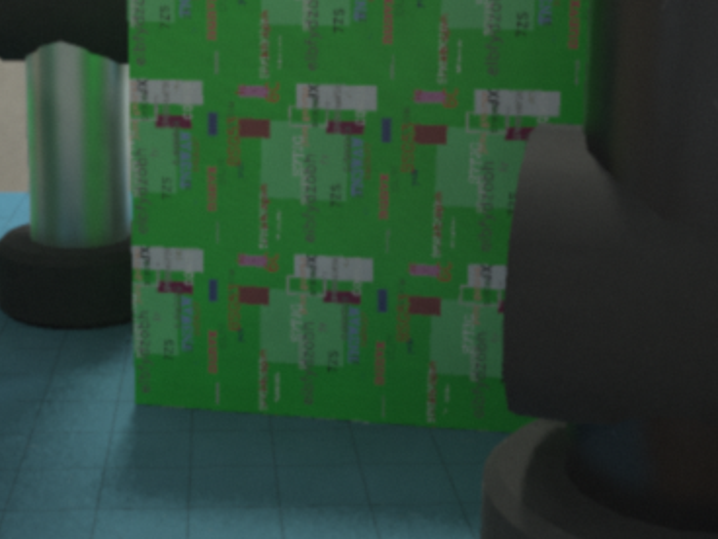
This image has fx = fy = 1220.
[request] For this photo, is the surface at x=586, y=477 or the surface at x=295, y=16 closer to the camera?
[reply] surface at x=586, y=477
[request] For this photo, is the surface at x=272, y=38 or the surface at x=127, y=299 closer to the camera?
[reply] surface at x=272, y=38
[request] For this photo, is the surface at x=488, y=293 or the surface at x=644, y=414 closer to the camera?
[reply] surface at x=644, y=414
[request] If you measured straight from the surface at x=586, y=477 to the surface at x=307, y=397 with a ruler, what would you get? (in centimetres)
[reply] 15.1
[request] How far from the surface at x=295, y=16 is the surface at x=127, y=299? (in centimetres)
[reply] 18.6
